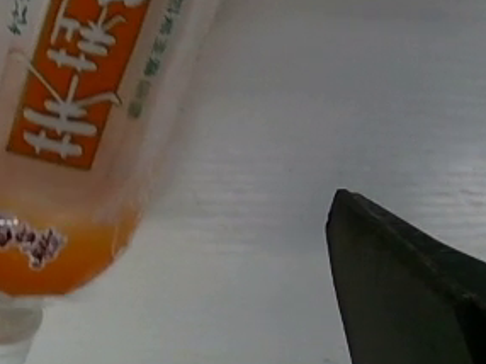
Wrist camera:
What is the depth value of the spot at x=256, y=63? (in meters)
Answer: 0.201 m
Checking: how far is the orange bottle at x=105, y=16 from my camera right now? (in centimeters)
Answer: 13.6 cm
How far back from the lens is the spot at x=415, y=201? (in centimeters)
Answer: 22.2 cm
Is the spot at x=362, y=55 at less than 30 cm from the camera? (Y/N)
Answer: Y
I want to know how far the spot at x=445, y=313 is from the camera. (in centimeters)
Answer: 9.0 cm
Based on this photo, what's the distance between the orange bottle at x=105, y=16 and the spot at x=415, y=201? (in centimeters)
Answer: 12.6 cm
